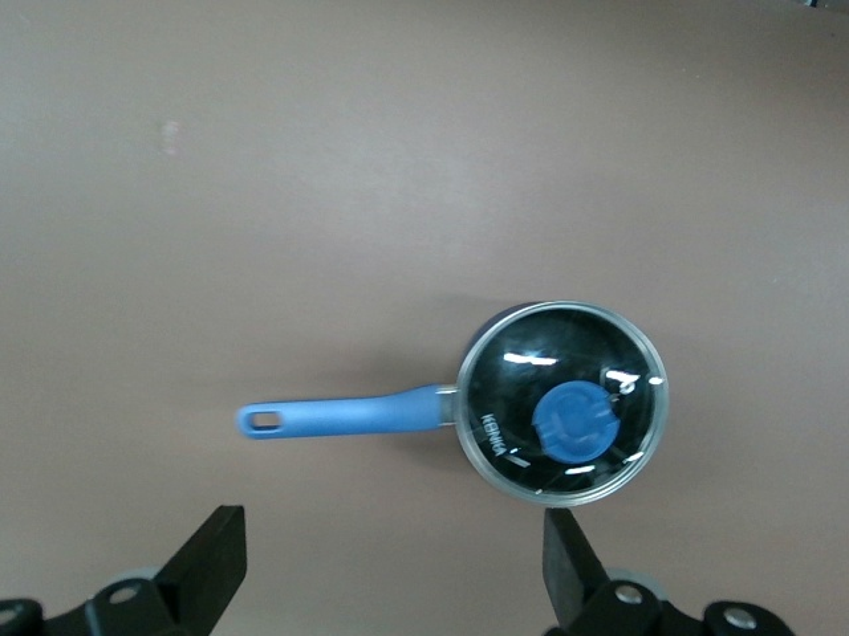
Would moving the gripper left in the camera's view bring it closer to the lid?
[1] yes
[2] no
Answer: 2
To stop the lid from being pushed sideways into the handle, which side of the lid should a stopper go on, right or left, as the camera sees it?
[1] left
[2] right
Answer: 1
